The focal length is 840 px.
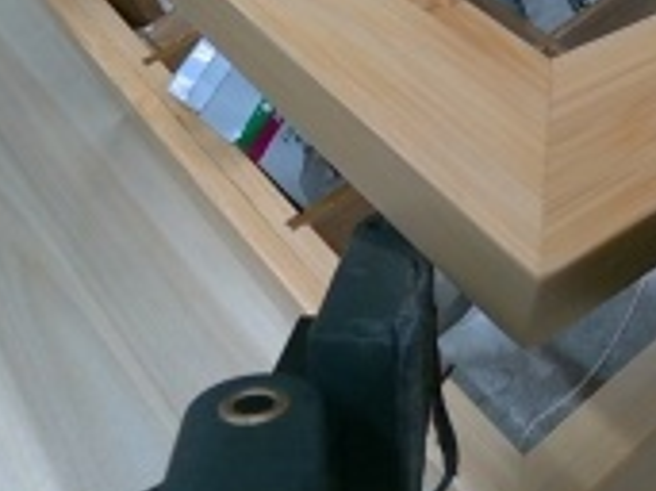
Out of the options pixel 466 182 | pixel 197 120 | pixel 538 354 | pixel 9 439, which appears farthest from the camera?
pixel 9 439

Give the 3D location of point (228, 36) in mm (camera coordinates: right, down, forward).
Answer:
(-13, -28, 114)

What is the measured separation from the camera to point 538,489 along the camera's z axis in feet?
0.430

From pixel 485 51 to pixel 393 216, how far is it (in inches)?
0.85

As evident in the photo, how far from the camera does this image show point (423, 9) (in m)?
0.098

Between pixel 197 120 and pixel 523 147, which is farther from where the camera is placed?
pixel 197 120

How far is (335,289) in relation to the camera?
3.13 inches

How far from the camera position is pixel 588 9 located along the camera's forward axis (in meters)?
0.184

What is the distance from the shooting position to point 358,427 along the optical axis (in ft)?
0.238

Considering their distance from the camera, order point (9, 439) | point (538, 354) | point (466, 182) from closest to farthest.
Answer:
point (466, 182)
point (538, 354)
point (9, 439)

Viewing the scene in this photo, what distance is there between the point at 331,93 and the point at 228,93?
3.99 inches

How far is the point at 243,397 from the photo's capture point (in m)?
0.071

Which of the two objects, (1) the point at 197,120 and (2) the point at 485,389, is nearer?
(2) the point at 485,389

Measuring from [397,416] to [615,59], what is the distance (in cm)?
4.8

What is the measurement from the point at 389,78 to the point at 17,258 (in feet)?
0.761

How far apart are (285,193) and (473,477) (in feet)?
0.274

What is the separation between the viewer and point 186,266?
27.4cm

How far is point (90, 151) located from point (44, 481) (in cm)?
12.0

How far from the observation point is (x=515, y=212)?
0.251ft

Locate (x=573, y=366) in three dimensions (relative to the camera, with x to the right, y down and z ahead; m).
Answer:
(0.050, 0.025, 0.164)

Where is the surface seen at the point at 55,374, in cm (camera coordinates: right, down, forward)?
(-7.8, 3.7, 26.6)

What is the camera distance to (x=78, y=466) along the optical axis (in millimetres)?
246

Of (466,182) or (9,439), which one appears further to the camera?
(9,439)
